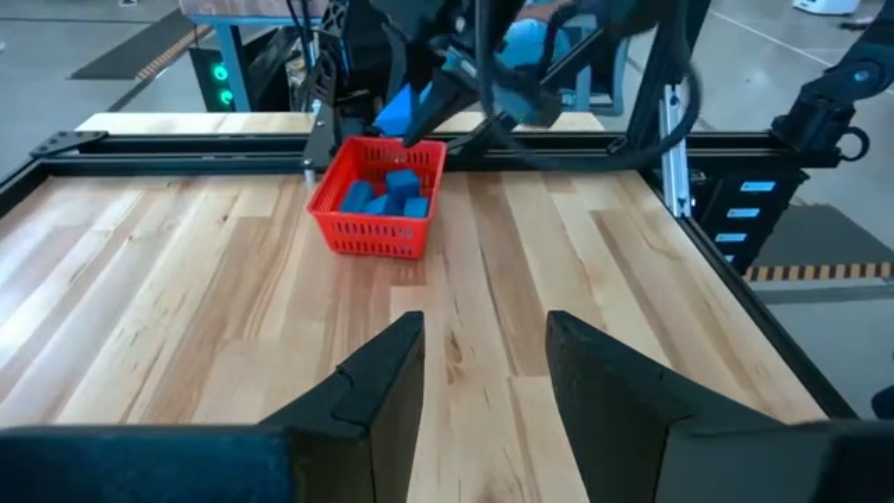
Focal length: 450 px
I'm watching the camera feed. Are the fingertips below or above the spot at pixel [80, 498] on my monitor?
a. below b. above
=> b.
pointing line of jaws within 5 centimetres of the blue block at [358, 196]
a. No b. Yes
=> a.
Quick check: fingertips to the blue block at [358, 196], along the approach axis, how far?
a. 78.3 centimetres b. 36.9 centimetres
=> b.
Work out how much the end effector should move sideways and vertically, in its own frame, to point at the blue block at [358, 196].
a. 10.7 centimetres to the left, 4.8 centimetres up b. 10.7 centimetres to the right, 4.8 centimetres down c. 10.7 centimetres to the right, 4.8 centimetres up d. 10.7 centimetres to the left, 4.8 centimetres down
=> d.
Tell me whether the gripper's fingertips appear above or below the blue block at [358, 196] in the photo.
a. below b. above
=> a.
